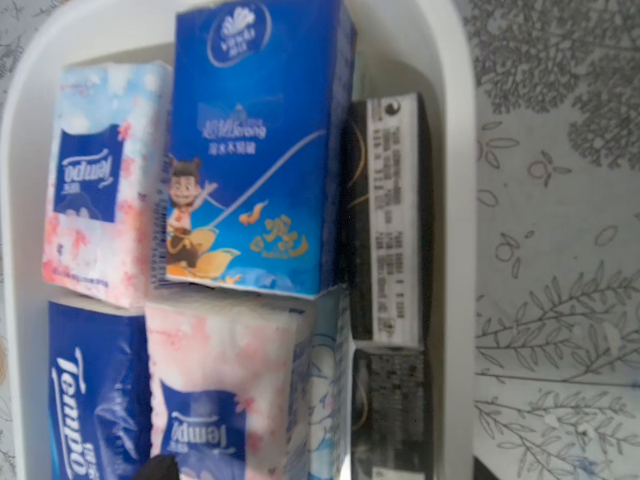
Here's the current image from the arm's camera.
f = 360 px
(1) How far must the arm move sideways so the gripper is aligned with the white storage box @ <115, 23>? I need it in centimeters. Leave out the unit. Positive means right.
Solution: -7
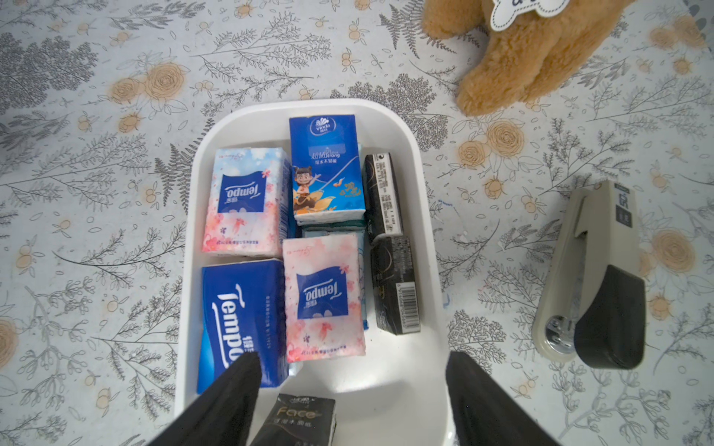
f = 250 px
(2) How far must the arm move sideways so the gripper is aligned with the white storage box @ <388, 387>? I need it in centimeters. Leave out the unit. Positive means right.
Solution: 3
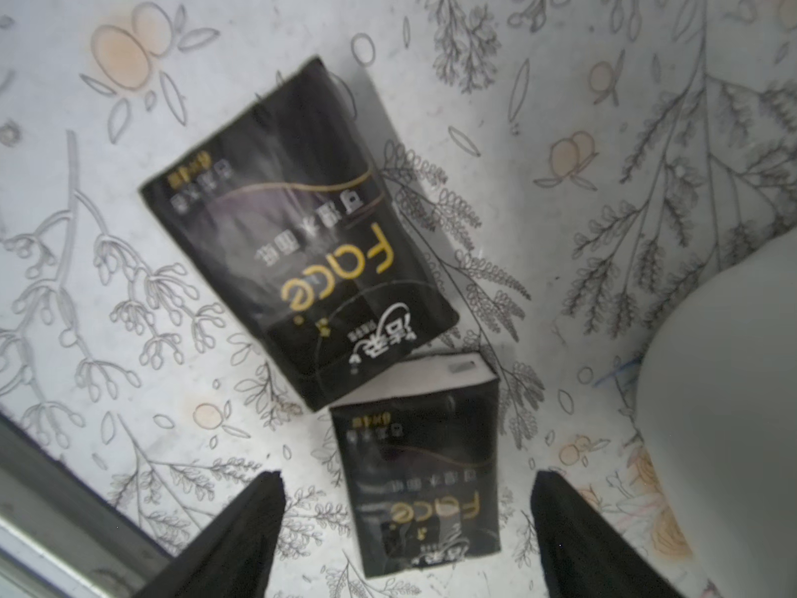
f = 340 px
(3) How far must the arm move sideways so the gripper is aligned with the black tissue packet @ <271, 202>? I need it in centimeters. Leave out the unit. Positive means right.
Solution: -3
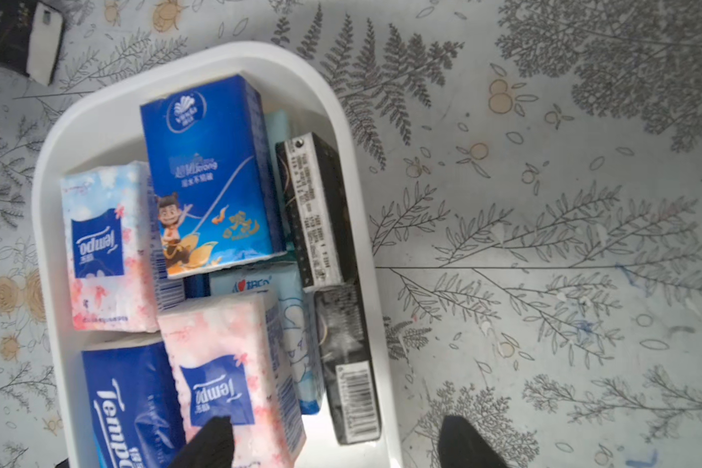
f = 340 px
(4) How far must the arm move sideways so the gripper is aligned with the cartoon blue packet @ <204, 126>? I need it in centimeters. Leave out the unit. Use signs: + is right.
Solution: -6
